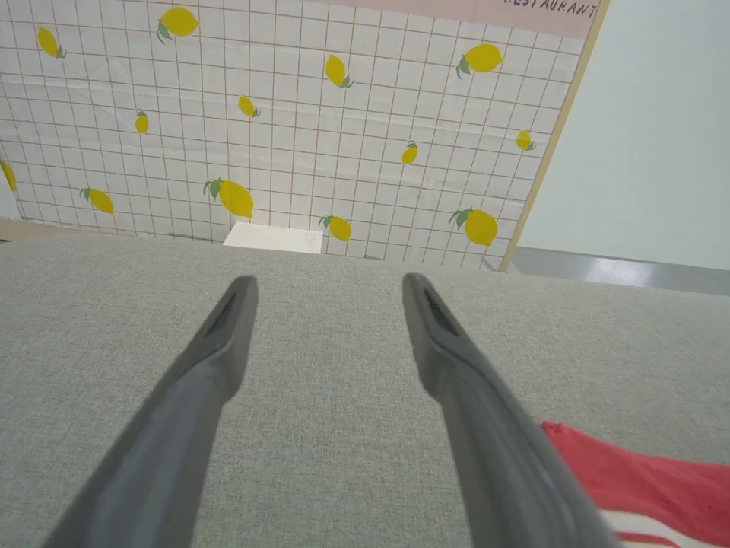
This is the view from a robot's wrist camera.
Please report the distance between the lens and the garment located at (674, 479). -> Roughly 8.6 inches.
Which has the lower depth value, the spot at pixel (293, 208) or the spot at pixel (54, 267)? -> The spot at pixel (54, 267).
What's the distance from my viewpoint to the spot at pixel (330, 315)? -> Roughly 12.3 inches.
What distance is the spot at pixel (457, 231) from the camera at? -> Roughly 37.2 inches.
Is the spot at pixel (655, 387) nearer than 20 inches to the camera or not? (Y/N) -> Y.
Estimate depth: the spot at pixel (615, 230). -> Roughly 46.0 inches.
